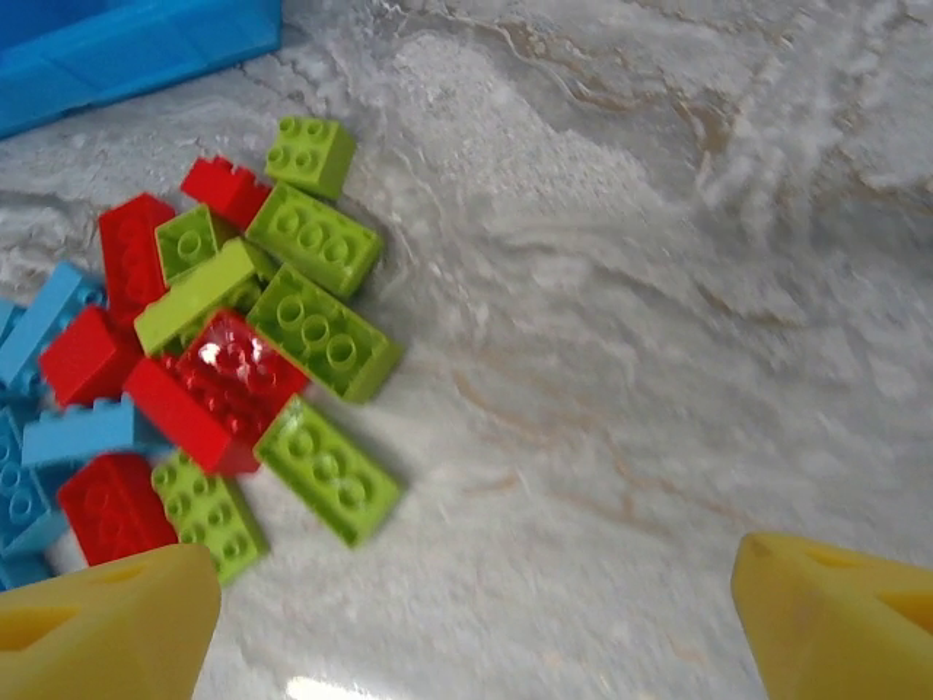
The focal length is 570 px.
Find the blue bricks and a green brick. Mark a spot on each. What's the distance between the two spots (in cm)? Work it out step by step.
Blue bricks: at (45, 314), depth ≈ 27.4 cm
Green brick: at (330, 468), depth ≈ 24.0 cm
Difference across the image ≈ 16.2 cm
Depth difference = 27.4 − 24.0 = 3.4 cm
Straight-line distance = √(difference across the image² + depth difference²) = √(16.2² + 3.4²) = 16.6 cm
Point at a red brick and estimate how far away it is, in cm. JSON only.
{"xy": [219, 387], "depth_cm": 24.9}
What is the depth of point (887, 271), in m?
0.205
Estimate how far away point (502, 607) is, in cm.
21.7
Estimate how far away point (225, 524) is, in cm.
24.6
